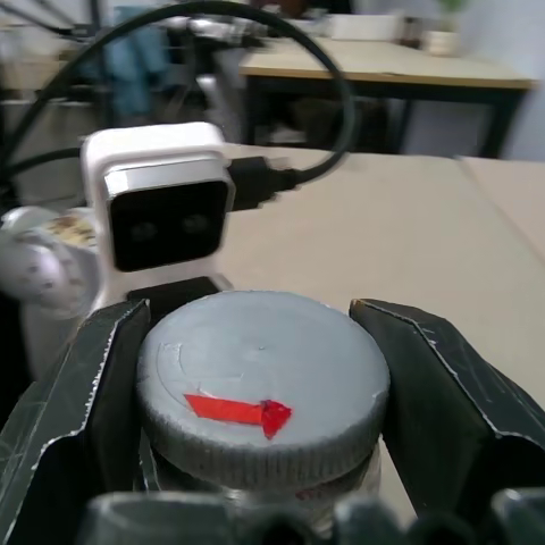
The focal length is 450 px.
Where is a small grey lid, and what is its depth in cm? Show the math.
Pixel: (251, 346)
Edges: (137, 390), (386, 390)
Size in pixels = 386 - 137 = 249 px
Physical size ≈ 4.3 cm
Depth = focal length * physical size / size in pixels = 450 * 4.3 / 249 = 7.8 cm
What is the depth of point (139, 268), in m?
0.162
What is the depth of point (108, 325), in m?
0.080
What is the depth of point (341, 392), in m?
0.075
